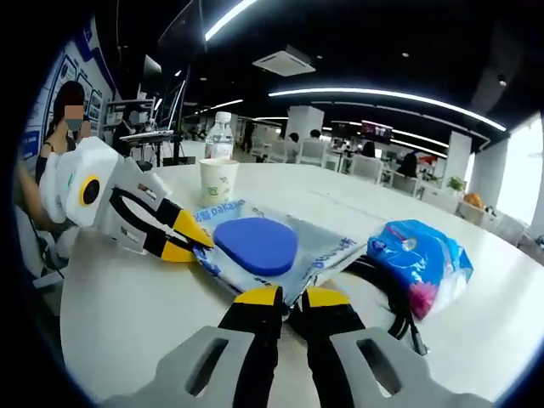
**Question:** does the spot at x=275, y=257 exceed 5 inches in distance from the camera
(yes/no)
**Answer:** yes

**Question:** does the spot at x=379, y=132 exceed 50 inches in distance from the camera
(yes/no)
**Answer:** yes

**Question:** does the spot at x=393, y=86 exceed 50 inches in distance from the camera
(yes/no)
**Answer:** yes

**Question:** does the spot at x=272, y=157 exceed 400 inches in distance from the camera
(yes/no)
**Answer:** no

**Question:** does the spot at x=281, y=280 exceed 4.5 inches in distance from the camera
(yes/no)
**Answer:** yes

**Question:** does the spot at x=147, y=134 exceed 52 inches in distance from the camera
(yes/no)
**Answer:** no

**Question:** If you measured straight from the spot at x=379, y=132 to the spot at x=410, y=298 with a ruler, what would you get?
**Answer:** The spot at x=379, y=132 and the spot at x=410, y=298 are 135.2 inches apart.

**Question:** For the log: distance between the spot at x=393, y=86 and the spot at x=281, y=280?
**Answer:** From the spot at x=393, y=86 to the spot at x=281, y=280 it is 167.4 inches.

